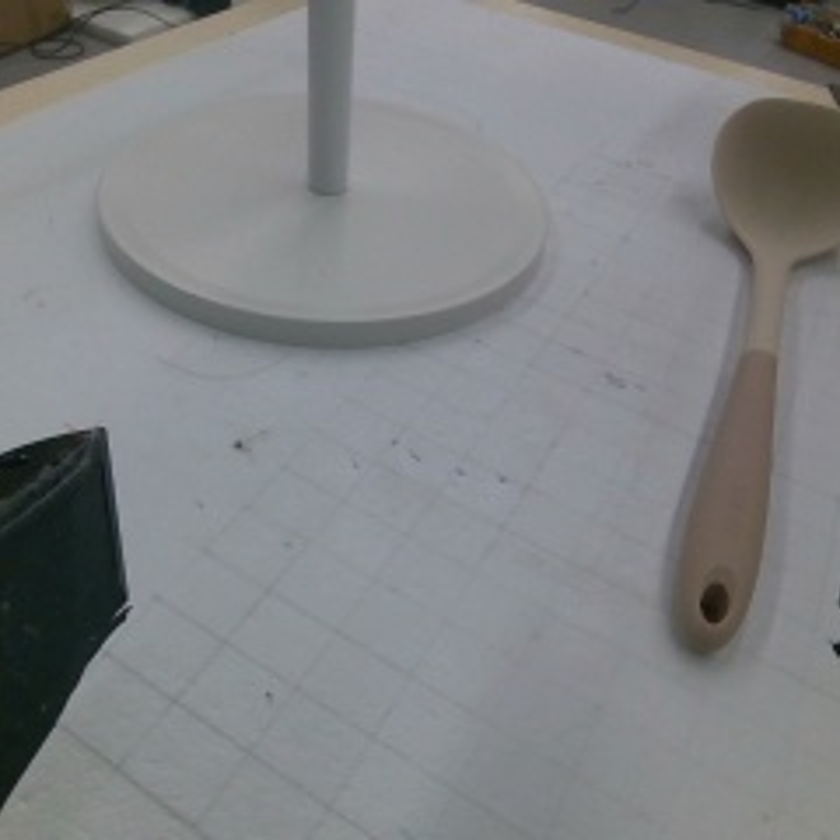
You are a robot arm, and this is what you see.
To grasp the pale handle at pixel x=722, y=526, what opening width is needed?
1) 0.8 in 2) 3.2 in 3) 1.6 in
1
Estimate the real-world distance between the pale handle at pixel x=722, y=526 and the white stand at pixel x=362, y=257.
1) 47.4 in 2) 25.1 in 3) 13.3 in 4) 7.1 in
4
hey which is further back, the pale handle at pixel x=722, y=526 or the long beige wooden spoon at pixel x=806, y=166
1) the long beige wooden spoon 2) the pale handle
1
